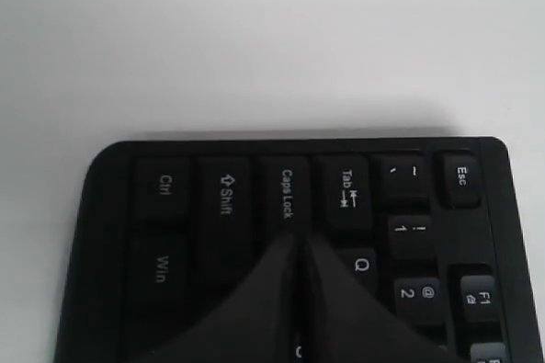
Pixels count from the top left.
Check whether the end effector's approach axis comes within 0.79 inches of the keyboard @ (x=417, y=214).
no
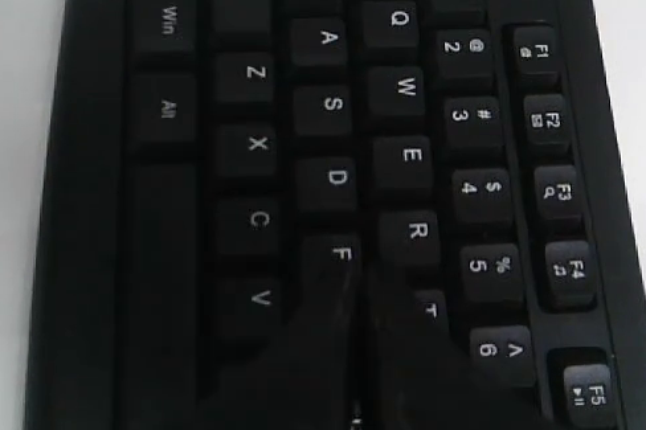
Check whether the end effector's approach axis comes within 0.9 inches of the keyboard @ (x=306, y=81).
no
